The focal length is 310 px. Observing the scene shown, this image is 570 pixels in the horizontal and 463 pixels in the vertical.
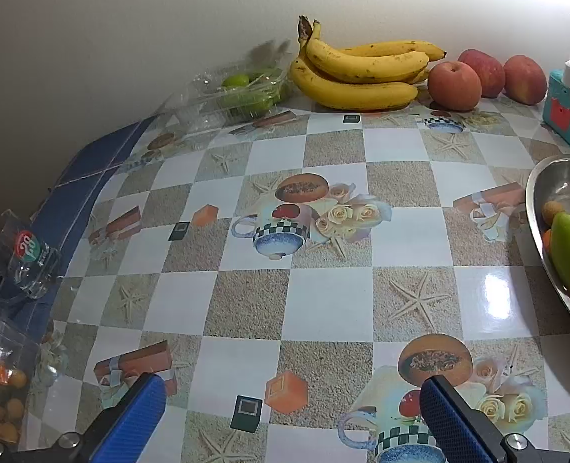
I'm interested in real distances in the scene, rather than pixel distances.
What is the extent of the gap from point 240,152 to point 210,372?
10.22 inches

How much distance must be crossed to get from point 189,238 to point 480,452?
29.9cm

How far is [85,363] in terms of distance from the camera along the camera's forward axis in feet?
0.80

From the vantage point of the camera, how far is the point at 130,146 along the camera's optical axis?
19.93 inches

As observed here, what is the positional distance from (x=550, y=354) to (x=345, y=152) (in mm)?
273

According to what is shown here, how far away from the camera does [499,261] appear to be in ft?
0.68

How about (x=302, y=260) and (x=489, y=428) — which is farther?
(x=302, y=260)

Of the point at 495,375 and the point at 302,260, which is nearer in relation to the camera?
the point at 495,375

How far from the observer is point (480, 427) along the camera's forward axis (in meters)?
0.06

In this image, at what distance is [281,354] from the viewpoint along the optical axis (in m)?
0.21

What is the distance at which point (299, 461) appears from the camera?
15.4 cm

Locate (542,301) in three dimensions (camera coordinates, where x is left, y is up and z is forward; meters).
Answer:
(-0.203, -0.044, 0.174)

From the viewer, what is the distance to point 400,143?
1.028 feet

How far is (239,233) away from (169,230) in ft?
0.29

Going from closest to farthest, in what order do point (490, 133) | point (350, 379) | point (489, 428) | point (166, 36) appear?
point (489, 428) → point (350, 379) → point (490, 133) → point (166, 36)

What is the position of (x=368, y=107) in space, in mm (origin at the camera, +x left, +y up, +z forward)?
(-104, 163, 365)

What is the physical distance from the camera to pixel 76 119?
580 millimetres
